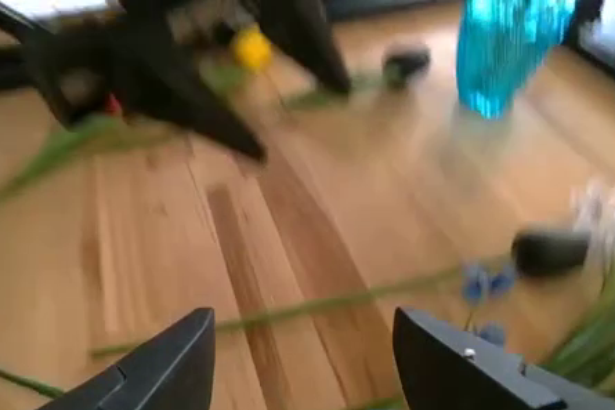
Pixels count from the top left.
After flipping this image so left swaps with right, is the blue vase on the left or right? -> left
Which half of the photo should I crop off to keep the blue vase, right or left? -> left
